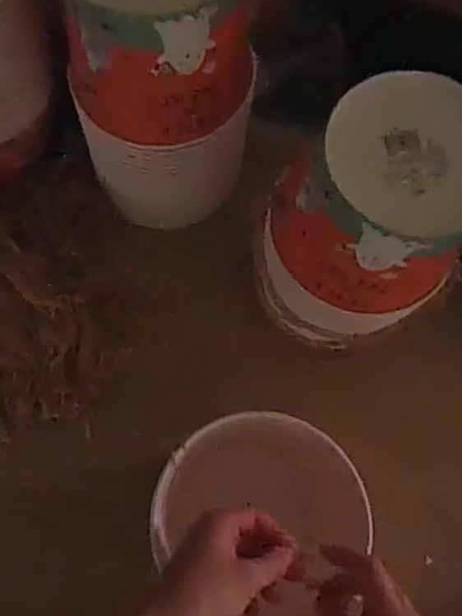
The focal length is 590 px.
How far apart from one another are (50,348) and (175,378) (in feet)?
0.466

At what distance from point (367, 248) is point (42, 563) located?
0.436 metres

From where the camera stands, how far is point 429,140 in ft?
1.362

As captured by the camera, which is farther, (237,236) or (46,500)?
(237,236)

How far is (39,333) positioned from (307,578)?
31.2 centimetres

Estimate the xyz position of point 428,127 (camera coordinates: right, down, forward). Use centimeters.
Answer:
(13.6, -12.5, 41.5)

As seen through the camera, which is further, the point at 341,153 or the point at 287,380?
the point at 287,380

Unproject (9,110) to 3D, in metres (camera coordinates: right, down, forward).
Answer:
(-0.190, -0.169, 0.489)

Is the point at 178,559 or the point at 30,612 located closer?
the point at 178,559

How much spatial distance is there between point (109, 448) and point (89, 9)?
1.321ft

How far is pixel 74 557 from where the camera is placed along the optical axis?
584 millimetres

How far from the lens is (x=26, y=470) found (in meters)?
0.563

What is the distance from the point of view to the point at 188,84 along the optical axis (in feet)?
1.405

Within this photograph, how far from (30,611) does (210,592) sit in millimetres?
283

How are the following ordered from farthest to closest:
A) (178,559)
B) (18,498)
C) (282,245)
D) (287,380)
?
(287,380)
(18,498)
(282,245)
(178,559)

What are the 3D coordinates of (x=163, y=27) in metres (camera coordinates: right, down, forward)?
(-0.044, -0.182, 0.376)

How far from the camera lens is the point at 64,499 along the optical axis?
22.76 inches

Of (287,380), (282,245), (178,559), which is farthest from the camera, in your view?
(287,380)

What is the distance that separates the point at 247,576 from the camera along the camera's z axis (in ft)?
1.301

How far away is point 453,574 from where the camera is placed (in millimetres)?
591

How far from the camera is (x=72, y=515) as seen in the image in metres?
0.582

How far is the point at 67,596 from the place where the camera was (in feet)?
1.904

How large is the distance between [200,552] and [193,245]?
1.132ft
